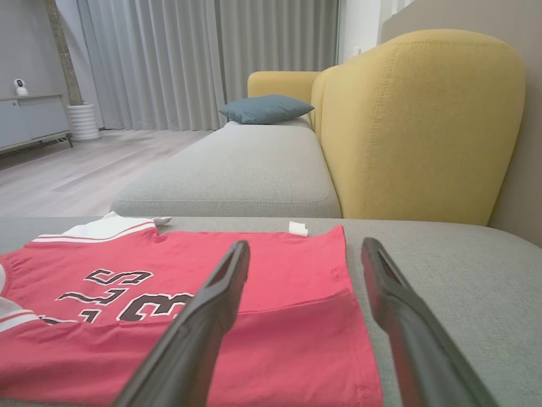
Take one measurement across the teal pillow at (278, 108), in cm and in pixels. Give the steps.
True size: about 56.8 cm
Edges: (223, 114), (311, 105)
Size in the image = sqrt((311 - 223)^2 + (114 - 105)^2) = 88 px
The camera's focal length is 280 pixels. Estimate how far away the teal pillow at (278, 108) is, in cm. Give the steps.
Distance from the camera = focal length * true size / size in the image = 280 * 56.8 / 88 = 180.7 cm
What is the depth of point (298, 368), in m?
0.203
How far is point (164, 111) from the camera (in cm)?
354.3
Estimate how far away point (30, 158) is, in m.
2.293
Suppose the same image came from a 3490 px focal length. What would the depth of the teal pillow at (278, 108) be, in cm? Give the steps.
Distance from the camera = focal length * true size / size in the image = 3490 * 56.8 / 88 = 2252.6 cm
